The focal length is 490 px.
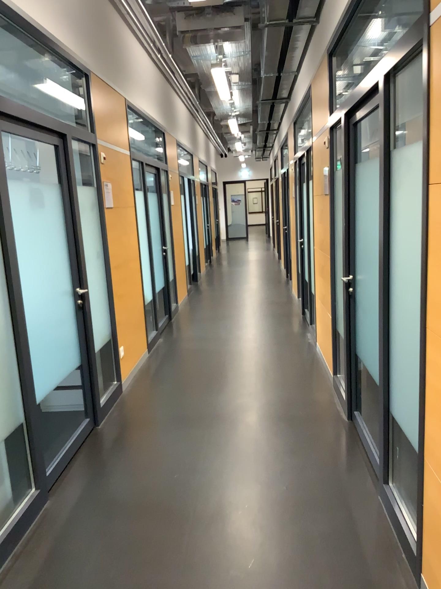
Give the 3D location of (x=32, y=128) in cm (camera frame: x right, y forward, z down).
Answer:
(-107, 281, -91)

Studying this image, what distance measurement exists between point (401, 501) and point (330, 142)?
2.60 metres

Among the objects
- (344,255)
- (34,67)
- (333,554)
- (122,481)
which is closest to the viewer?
(333,554)

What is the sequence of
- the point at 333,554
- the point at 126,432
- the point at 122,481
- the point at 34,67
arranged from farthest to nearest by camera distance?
1. the point at 34,67
2. the point at 126,432
3. the point at 122,481
4. the point at 333,554

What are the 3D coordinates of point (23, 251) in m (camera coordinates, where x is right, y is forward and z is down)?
(-1.41, 3.53, -0.27)

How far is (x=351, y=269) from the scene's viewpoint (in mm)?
3861

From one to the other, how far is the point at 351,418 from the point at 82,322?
2032 millimetres

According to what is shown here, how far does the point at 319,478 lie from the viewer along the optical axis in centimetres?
275

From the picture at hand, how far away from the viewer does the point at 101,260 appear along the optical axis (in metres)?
4.06

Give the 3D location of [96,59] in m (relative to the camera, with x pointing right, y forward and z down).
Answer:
(-1.02, 4.06, -1.88)

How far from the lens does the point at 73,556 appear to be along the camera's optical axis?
2256mm

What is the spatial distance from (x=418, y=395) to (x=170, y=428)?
6.44 feet

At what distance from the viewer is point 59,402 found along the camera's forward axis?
3811 mm

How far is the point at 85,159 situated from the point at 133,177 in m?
1.19

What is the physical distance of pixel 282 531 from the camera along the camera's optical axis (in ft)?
7.68

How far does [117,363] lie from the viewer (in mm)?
4273

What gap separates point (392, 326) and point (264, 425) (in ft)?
5.06

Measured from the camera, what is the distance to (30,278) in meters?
3.88

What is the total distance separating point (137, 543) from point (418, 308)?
167cm

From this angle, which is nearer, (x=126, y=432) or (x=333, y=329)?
(x=126, y=432)

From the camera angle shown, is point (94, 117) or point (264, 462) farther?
point (94, 117)

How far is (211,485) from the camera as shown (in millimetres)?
2740

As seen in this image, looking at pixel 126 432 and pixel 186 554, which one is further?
pixel 126 432
